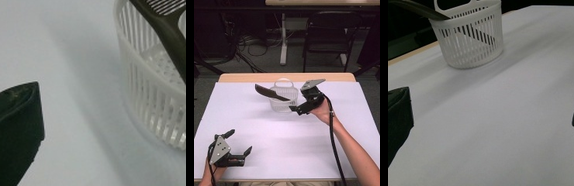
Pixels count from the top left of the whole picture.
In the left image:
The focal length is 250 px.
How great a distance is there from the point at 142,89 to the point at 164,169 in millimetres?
73

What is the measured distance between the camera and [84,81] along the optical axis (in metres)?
0.267

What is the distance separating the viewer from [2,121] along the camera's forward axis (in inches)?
2.79

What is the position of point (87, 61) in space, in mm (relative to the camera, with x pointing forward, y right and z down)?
(282, -5, -35)

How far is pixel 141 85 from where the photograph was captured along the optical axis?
0.592 ft

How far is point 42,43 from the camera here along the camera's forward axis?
12.06 inches

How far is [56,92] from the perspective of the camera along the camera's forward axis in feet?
0.870

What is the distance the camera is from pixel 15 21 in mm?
333

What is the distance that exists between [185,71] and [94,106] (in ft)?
0.340

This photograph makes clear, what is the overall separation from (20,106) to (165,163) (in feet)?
0.535

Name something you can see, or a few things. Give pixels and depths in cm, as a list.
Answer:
- dark brown comb [164, 12]: 17.9 cm

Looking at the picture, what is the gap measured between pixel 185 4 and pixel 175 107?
0.290 feet

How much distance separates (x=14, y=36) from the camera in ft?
1.046

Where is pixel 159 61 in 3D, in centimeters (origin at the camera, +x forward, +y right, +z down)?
(26.0, 7.1, -3.4)

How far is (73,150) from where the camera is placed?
9.01 inches

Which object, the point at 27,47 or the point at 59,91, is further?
the point at 27,47

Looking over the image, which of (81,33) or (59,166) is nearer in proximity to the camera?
(59,166)

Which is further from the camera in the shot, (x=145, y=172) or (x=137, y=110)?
(x=137, y=110)
